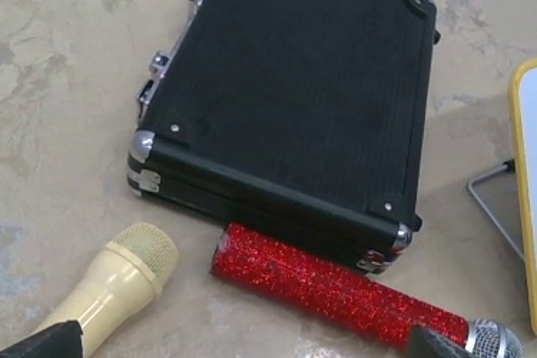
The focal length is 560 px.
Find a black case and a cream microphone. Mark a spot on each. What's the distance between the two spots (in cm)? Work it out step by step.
Black case: pixel (282, 108), depth ≈ 41.6 cm
Cream microphone: pixel (126, 278), depth ≈ 33.6 cm
Offset in the image plane ≈ 15.5 cm
Depth offset = 41.6 - 33.6 = 8.0 cm
Total distance = √(offset in the image plane² + depth offset²) = √(15.5² + 8.0²) = 17.4 cm
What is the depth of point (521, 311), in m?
0.463
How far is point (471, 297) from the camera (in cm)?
45.5
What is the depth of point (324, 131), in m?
0.416
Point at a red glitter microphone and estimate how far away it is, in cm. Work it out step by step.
Pixel: (272, 268)
Edge pixels: (358, 332), (377, 283)
Size in pixels = √((377 - 358)² + (332 - 283)²) = 53 px
True size ≈ 3.7 cm
Depth = focal length × true size / size in pixels = 560 × 3.7 / 53 = 39.1 cm
